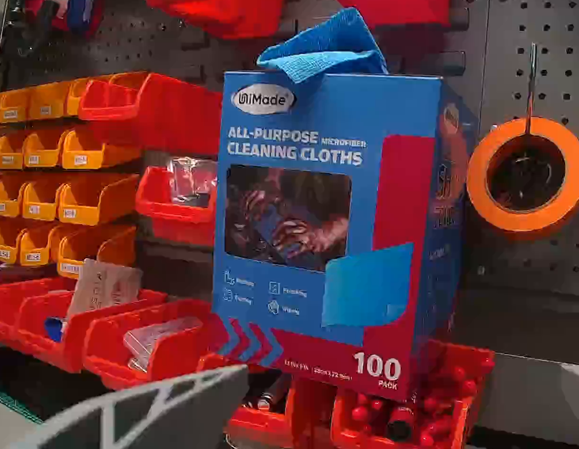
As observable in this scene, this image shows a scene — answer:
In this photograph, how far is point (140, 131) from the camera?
0.524 metres

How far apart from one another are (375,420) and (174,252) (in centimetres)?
43.8

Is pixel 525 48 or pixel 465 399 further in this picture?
pixel 525 48

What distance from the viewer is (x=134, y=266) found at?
743 mm

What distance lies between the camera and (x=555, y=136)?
1.286 ft

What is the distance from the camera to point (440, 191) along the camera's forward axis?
338 millimetres

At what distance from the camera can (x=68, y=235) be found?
71.6cm

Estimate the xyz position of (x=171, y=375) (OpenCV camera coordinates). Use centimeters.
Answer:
(-12.2, 15.0, 48.1)

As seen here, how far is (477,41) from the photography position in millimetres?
473

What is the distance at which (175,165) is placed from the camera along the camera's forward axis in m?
0.523

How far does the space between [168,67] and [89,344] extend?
0.405 meters

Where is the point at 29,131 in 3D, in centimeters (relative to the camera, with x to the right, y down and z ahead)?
(-43.4, -15.4, 80.8)

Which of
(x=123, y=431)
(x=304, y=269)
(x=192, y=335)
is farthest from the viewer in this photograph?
(x=192, y=335)

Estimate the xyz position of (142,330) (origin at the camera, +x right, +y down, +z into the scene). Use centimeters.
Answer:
(-16.7, 11.7, 54.4)

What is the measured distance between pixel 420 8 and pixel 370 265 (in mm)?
283

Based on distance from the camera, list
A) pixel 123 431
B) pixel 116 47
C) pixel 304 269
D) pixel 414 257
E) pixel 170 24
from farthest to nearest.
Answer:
1. pixel 116 47
2. pixel 170 24
3. pixel 304 269
4. pixel 414 257
5. pixel 123 431

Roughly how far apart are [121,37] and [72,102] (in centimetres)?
14.6

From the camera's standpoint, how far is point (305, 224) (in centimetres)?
35.7

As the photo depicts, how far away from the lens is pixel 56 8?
658 millimetres

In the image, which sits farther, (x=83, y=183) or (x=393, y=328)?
(x=83, y=183)

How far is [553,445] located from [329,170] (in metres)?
0.443

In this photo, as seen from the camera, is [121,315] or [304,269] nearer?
[304,269]

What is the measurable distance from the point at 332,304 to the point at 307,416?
0.122m
